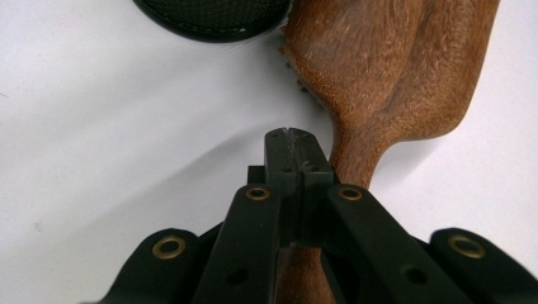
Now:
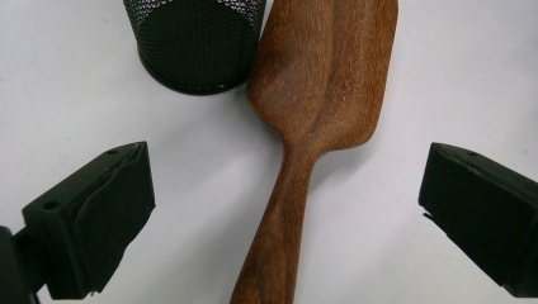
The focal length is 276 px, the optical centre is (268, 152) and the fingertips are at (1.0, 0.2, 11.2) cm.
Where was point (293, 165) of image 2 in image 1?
[352, 161]
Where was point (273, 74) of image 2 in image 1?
[333, 12]
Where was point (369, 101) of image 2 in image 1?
[468, 72]
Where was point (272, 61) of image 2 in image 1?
out of view
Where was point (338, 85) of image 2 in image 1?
[430, 42]
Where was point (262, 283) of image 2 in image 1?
out of view
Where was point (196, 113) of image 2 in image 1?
[204, 68]
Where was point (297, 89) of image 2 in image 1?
[369, 41]
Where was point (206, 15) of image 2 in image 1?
out of view
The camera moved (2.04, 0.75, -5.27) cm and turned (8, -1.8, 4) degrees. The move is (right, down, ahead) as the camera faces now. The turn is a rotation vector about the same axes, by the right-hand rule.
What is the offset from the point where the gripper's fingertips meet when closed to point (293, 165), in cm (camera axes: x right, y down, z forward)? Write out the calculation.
Same point in image 1: (352, 161)
Lens distortion: small
Corrected for the turn = (352, 161) rotated by (-8, 1.8, -4) degrees = (365, 194)
Disparity in x = 365 - 293 = 72 px
Pixels from centre = 365 - 268 = 97 px
Depth = (focal length × move right - pixels from centre × move ahead) / disparity = (276 × 2.04 - 97 × (-5.27)) / 72 = (563.04 - (-511.19)) / 72 = 1074.23 / 72 = 14.9 cm
Right of the camera = (x - centre x) × depth / focal length = (293 - 268) × 14.9 / 276 = 1.3 cm
Down from the camera = (y - centre y) × depth / focal length = (165 - 152) × 14.9 / 276 = 0.7 cm
From the fingertips = (right, down, depth) - fingertips = (1.3, 0.7, 14.9) - (1.0, 0.2, 11.2) = (0.3, 0.5, 3.7) cm
Between the fingers? no
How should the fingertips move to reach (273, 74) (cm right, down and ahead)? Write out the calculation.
Same point in image 1: (333, 12)
Lens distortion: small
Corrected for the turn = (333, 12) rotated by (-8, 1.8, -4) degrees = (330, 53)
Disparity in x = 330 - 273 = 57 px
Pixels from centre = 330 - 268 = 62 px
Depth = (focal length × move right - pixels from centre × move ahead) / disparity = (276 × 2.04 - 62 × (-5.27)) / 57 = (563.04 - (-326.74)) / 57 = 889.78 / 57 = 15.6 cm
Right of the camera = (x - centre x) × depth / focal length = (273 - 268) × 15.6 / 276 = 0.3 cm
Down from the camera = (y - centre y) × depth / focal length = (74 - 152) × 15.6 / 276 = -4.4 cm
From the fingertips = (right, down, depth) - fingertips = (0.3, -4.4, 15.6) - (1.0, 0.2, 11.2) = (-0.7, -4.6, 4.4) cm
Between the fingers? no
